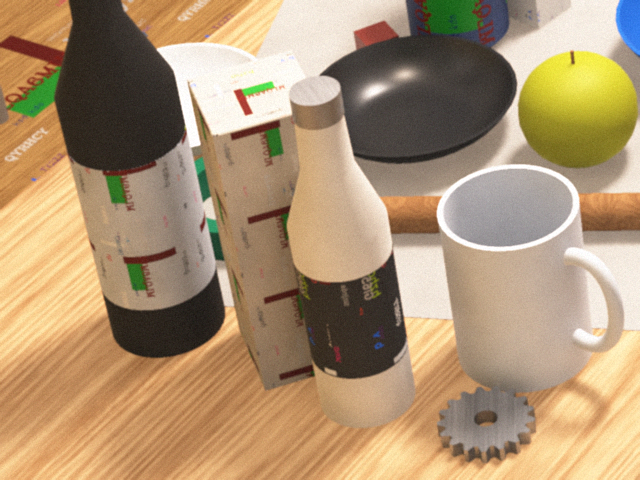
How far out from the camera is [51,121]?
318.6 centimetres

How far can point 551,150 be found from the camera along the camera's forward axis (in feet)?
5.672

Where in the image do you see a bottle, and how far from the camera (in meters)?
(345, 269), 1.505 meters

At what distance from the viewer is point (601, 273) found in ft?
4.993

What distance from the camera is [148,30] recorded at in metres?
3.324

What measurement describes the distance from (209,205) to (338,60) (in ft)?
0.508

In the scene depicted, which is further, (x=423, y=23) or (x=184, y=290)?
(x=423, y=23)

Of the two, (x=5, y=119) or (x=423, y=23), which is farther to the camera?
(x=5, y=119)

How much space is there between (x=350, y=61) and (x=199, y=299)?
0.288 metres

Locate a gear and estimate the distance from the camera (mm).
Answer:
(492,437), 1541 mm

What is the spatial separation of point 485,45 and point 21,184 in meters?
1.333

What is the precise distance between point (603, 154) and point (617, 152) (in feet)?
0.054

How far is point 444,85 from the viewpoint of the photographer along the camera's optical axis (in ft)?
6.078

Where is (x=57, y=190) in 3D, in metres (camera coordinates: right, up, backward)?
(-0.187, 0.035, -1.830)

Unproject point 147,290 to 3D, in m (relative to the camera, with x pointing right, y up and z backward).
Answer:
(-0.109, -0.032, -1.628)

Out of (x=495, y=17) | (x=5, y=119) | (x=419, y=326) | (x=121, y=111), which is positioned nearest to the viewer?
(x=121, y=111)

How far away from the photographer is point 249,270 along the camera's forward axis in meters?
1.563

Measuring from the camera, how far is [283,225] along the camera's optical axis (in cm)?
155.1

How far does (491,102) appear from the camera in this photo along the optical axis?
5.963 feet
